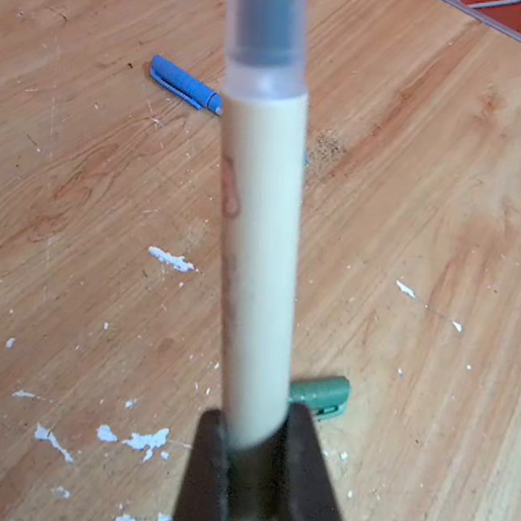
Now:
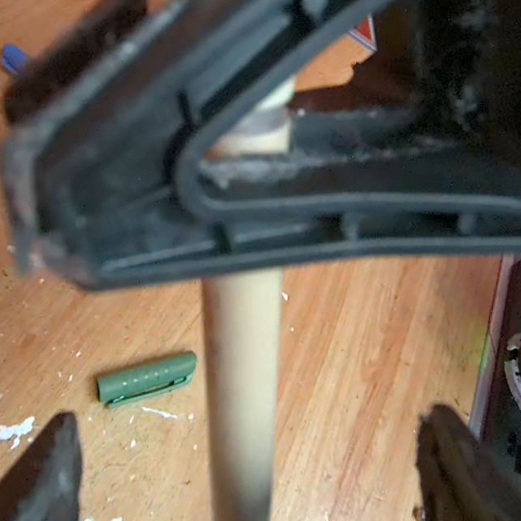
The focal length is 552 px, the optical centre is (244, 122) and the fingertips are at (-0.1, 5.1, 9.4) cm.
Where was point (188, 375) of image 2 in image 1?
[340, 404]
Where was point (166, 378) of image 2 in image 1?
[315, 405]
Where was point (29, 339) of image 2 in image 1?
[166, 343]
